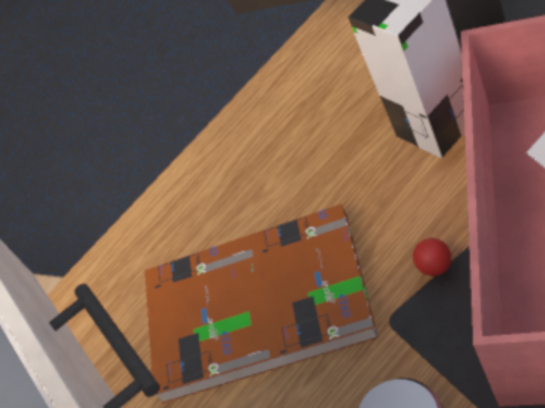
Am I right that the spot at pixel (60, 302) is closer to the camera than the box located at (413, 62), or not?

No

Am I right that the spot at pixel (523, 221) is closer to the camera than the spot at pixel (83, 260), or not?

Yes

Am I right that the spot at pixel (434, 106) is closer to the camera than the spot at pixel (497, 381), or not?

No

